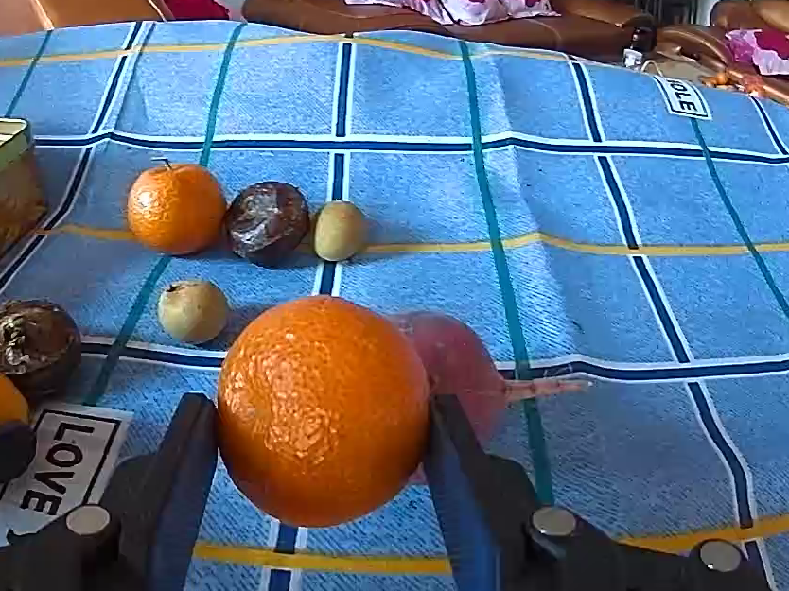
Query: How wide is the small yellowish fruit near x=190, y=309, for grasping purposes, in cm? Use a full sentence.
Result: The real width of the small yellowish fruit near x=190, y=309 is roughly 2.7 centimetres.
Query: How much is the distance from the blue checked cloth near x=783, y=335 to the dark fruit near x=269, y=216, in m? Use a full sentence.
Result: The blue checked cloth near x=783, y=335 and the dark fruit near x=269, y=216 sit about 0.254 metres from each other.
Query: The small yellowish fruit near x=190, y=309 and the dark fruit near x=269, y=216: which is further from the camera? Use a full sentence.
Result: Of the pair the small yellowish fruit near x=190, y=309 and the dark fruit near x=269, y=216, the one farther out is the dark fruit.
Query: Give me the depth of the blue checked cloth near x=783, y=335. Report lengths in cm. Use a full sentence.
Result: The z-distance from the camera to the blue checked cloth near x=783, y=335 is 20.8 centimetres.
